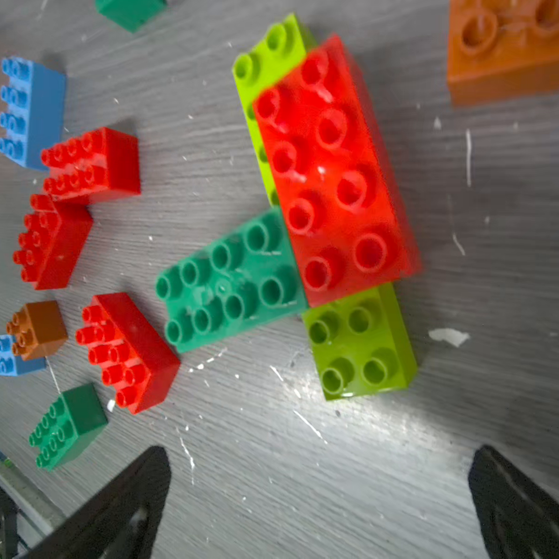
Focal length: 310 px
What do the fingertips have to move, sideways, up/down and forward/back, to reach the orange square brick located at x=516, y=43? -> Looks like 49mm to the right, 103mm up and 37mm forward.
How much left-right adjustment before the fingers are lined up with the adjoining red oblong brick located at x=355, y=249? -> 8mm to the right, approximately.
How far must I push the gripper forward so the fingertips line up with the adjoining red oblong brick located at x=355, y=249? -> 21mm ahead.
